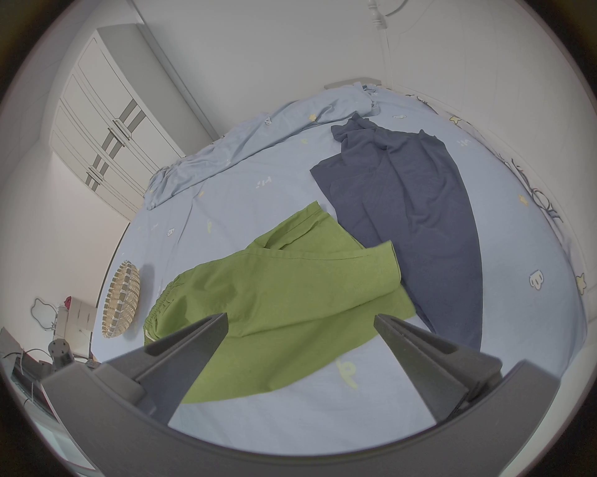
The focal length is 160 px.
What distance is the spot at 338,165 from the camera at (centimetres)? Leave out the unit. 36.7
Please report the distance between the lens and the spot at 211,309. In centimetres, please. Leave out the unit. 22.9
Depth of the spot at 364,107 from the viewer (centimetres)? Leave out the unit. 47.5
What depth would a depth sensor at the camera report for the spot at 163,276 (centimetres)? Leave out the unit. 38.0
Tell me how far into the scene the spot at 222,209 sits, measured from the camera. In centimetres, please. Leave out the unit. 44.1
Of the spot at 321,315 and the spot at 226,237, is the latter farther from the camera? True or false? True
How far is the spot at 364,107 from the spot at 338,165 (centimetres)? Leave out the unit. 36.4
